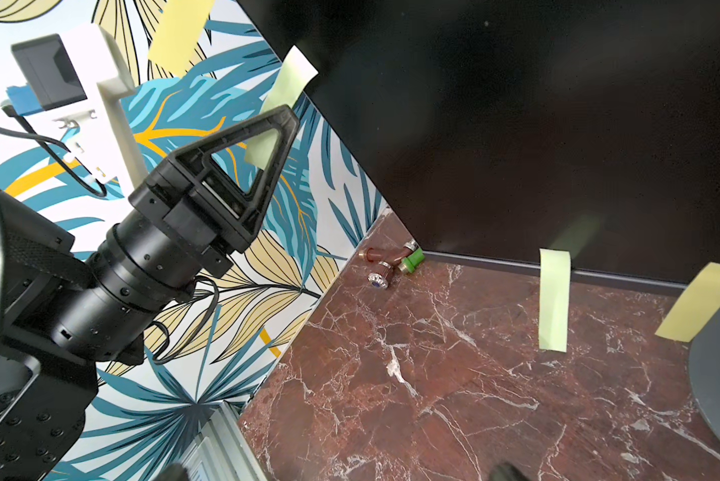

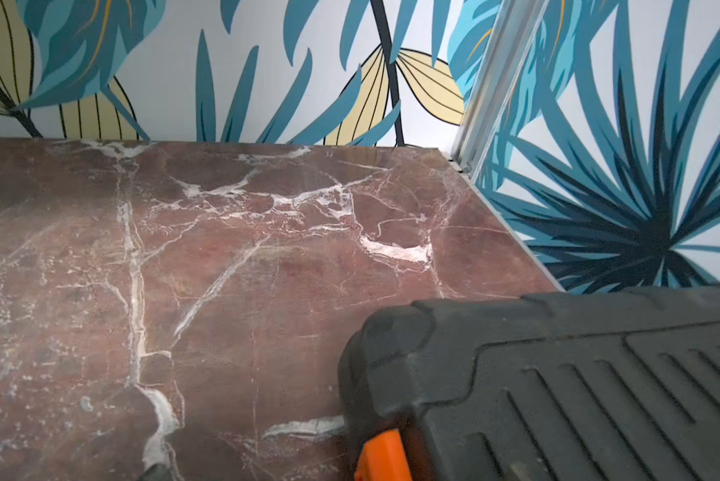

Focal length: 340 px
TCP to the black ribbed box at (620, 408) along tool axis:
3.3 cm
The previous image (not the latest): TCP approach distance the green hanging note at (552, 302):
16.5 cm
